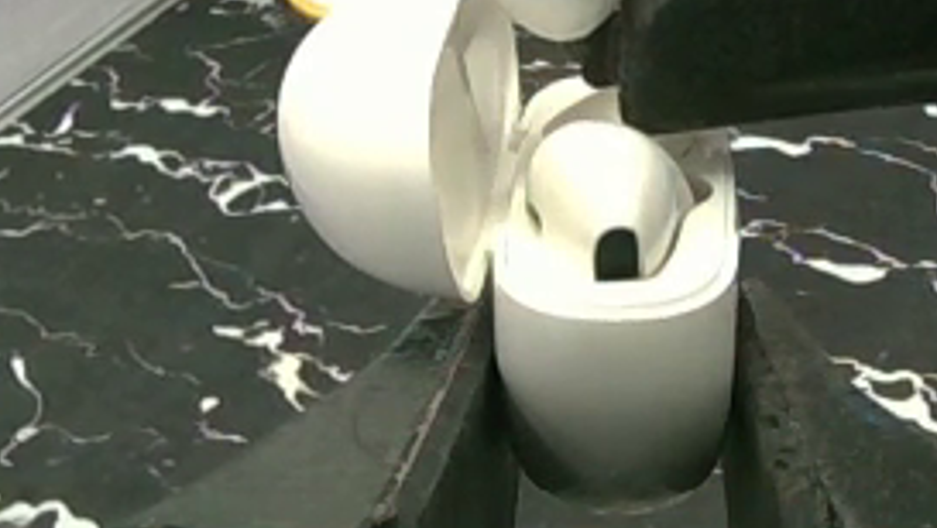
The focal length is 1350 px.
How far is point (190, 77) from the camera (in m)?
0.59
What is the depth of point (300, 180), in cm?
10.8
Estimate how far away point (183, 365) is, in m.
0.44
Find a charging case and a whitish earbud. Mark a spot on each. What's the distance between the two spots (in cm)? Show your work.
Charging case: at (413, 132), depth ≈ 10.2 cm
Whitish earbud: at (605, 186), depth ≈ 10.9 cm
Difference in the image plane ≈ 1.5 cm
Depth difference = 10.9 - 10.2 = 0.7 cm
Distance = √(difference in the image plane² + depth difference²) = √(1.5² + 0.7²) = 1.7 cm
